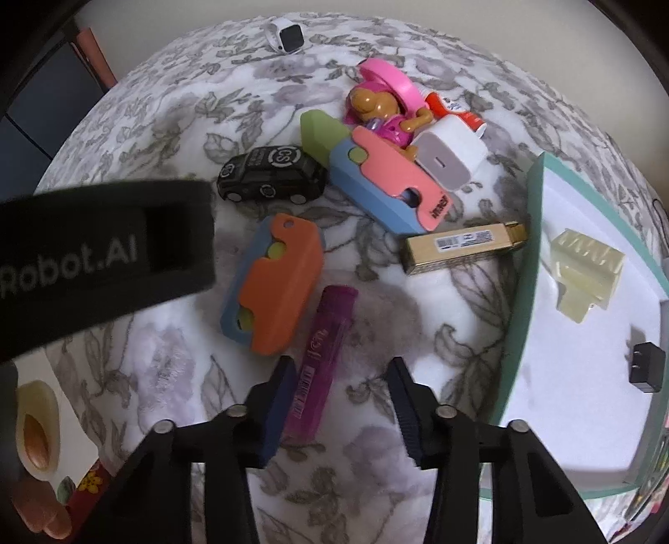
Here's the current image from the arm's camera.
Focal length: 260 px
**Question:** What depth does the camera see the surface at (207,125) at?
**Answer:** 7.6 in

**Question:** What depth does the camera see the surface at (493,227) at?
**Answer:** 4.9 in

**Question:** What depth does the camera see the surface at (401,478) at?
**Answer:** 4.1 in

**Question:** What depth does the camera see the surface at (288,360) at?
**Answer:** 4.1 in

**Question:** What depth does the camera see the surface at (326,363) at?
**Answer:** 4.6 in

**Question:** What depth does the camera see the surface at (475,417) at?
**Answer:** 4.4 in

